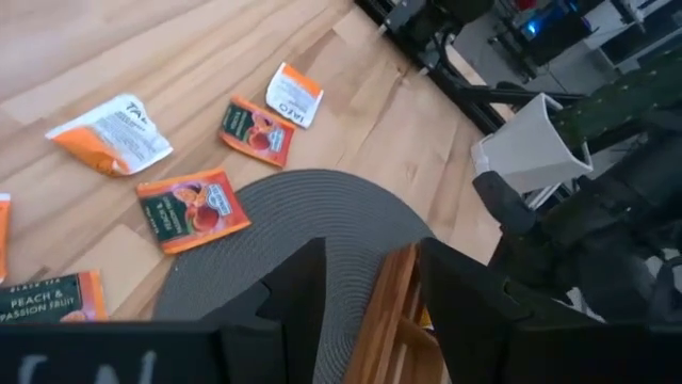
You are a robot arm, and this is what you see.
distance from the point at (x=189, y=72) to the point at (x=38, y=366)?
Options: 376 mm | 604 mm
376 mm
distance from the point at (x=177, y=275) to the point at (x=621, y=217)?
Options: 187 mm | 340 mm
340 mm
distance from the point at (x=487, y=37) to the point at (x=624, y=56)?
Options: 1569 mm | 3390 mm
1569 mm
Where along the depth axis is the point at (x=621, y=217), counting from the camera?
Options: 250 mm | 424 mm | 148 mm
250 mm
Quick one: the point at (x=624, y=56) or the point at (x=177, y=275), which is farther out from the camera?
Options: the point at (x=177, y=275) | the point at (x=624, y=56)
the point at (x=624, y=56)
How far into the scene is the point at (x=487, y=37), counting from the camera?
Options: 1630 mm | 3518 mm
3518 mm
